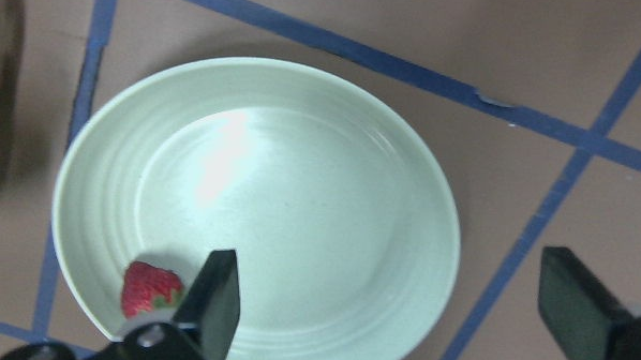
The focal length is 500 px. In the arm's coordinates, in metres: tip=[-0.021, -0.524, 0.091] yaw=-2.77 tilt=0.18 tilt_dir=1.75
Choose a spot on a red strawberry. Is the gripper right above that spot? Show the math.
Red strawberry: at (153, 288)
Going straight down, the gripper lands at: (385, 155)
Error right in the image ≈ -0.118 m
Error up in the image ≈ -0.070 m
Image right, in the arm's axes = (cos(yaw), sin(yaw)) = (cos(-2.77), sin(-2.77)) = (-0.932, -0.363)
Image up, in the arm's axes = (-sin(yaw), cos(yaw)) = (0.363, -0.932)
Move = error right × image right + error up × image up = -0.118 × (-0.932, -0.363) + (-0.070) × (0.363, -0.932) = (0.085, 0.108) m
New position = tip + move = (-0.021, -0.524) + (0.085, 0.108) = (0.064, -0.416) m
Length of the move = √(0.085² + 0.108²) = 0.137 m
Lined up (within 0.02 m)? 0.137 ≥ 0.02, so no
